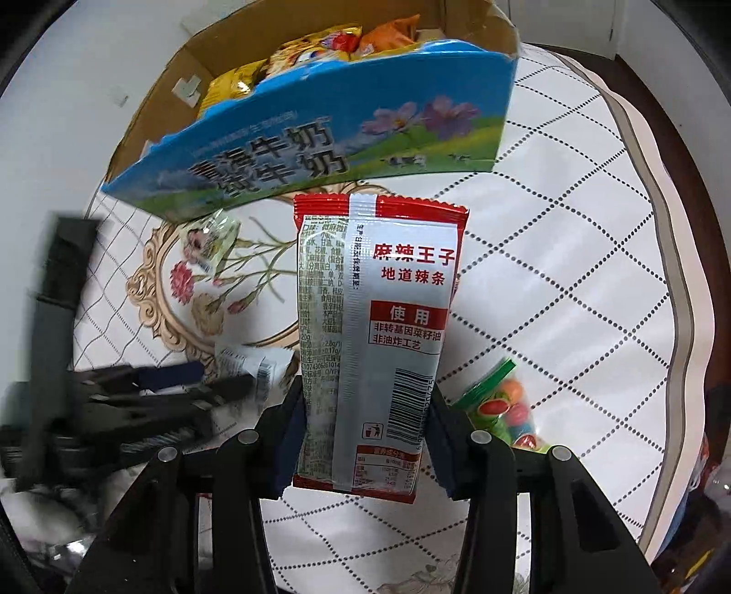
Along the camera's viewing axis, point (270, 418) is 9 centimetres out.
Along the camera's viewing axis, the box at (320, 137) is 15 centimetres out.
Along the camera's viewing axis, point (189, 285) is 28 centimetres out.
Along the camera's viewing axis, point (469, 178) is 19 centimetres out.
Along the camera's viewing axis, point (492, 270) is 19 centimetres out.
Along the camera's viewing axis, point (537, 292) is 17 centimetres out.
